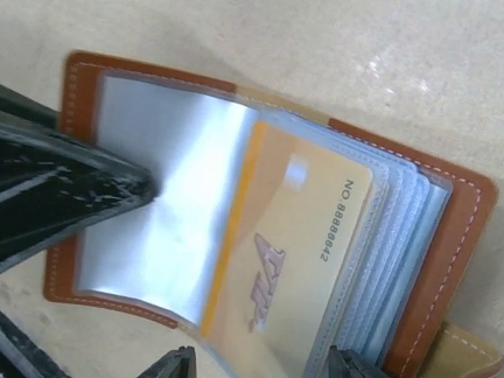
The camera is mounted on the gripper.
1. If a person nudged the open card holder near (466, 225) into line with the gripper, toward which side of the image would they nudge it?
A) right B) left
B
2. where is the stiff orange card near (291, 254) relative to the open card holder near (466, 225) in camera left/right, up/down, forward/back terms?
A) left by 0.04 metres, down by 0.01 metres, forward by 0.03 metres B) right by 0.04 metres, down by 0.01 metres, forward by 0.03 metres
A
